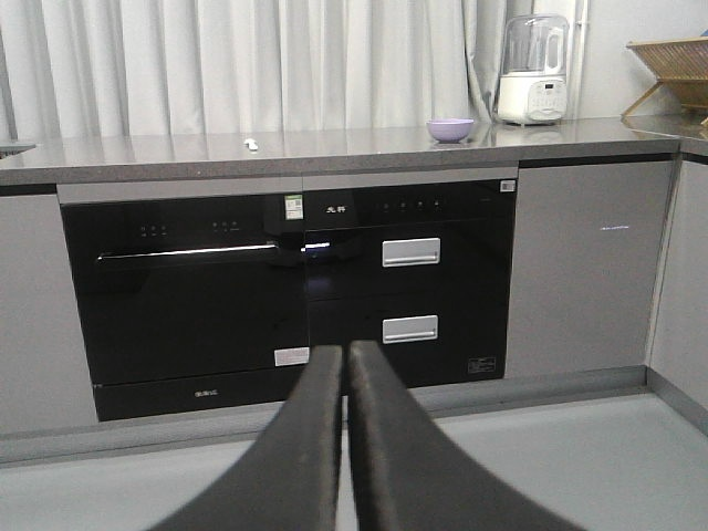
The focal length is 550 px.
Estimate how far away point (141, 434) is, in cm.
158.9
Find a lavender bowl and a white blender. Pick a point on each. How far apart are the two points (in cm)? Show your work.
Lavender bowl: at (451, 131), depth ≈ 149.7 cm
White blender: at (532, 68), depth ≈ 191.4 cm
Offset across the image ≈ 47.0 cm
Depth offset = 191.4 − 149.7 = 41.7 cm
Total distance = √(offset across the image² + depth offset²) = √(47.0² + 41.7²) = 62.8 cm
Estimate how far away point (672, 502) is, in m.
1.310
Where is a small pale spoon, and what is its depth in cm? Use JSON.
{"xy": [251, 142], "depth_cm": 158.5}
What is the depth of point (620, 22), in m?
2.017
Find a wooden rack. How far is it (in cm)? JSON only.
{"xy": [669, 73], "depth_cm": 195.9}
